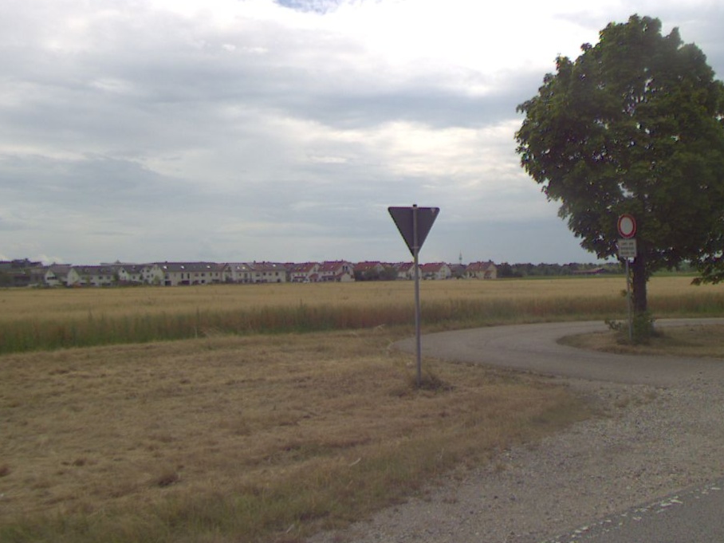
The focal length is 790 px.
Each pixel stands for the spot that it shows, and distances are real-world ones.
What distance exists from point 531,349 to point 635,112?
6.77 m

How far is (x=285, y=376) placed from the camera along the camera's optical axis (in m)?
13.6

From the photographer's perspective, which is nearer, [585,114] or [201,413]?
[201,413]

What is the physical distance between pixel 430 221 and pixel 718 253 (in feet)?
55.6

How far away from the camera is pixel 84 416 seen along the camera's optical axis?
9.86 metres

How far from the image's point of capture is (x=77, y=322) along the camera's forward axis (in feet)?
70.6

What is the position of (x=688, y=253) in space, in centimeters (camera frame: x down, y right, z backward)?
(-47, 930, -2215)

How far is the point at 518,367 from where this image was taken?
14.7 m

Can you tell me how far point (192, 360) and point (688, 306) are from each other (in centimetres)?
2415

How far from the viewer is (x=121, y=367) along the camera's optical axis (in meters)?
14.7

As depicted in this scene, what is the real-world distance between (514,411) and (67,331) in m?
15.1

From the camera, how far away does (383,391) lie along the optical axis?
451 inches

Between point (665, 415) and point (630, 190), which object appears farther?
point (630, 190)

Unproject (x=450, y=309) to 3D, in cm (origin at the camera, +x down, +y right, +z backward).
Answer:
(148, 359, -3162)

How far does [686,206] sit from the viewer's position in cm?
1976

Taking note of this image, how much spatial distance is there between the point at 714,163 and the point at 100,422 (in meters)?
16.2

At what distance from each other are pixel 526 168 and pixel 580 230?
2.30 metres

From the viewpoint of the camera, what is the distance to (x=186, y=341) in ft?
67.8

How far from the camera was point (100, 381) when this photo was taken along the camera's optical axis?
12879mm

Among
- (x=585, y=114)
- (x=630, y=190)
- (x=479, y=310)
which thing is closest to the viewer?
(x=585, y=114)

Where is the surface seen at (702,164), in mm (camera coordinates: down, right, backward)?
(-2570, 8524, -19462)

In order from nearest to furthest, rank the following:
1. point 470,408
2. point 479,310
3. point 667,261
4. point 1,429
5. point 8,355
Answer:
point 1,429, point 470,408, point 8,355, point 667,261, point 479,310

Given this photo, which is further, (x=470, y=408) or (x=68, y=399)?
(x=68, y=399)
